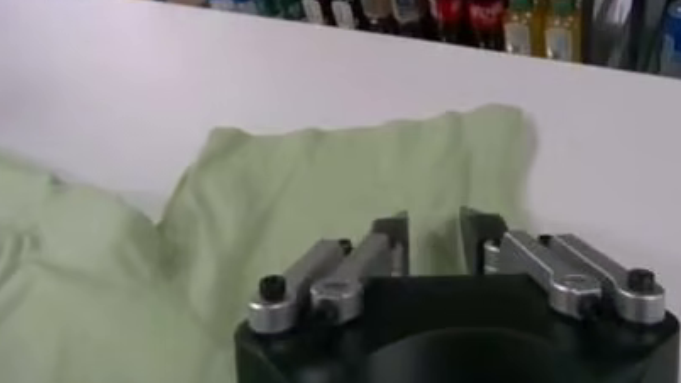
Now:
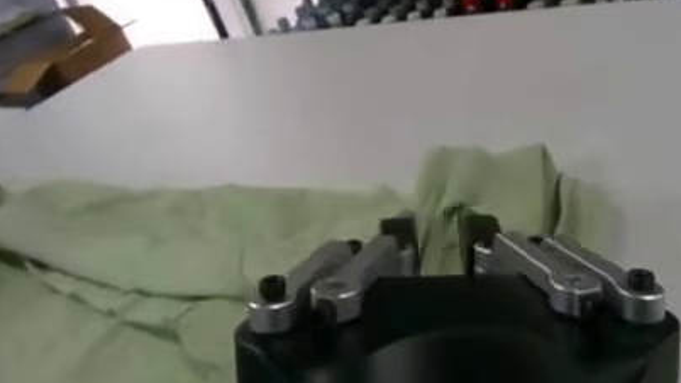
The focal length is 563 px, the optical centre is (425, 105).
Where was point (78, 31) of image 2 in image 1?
out of view
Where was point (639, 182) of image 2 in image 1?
out of view
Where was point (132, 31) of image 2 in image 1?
out of view
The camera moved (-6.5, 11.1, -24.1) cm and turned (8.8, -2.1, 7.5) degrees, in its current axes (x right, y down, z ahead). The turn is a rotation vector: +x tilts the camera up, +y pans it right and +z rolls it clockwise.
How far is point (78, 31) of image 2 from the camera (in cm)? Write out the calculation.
Same point in image 1: out of view, so can't triangulate
Depth by eye ~ 301.9 cm
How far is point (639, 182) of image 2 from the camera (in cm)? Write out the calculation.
Same point in image 1: out of view, so can't triangulate
Depth by eye ~ 32.8 cm
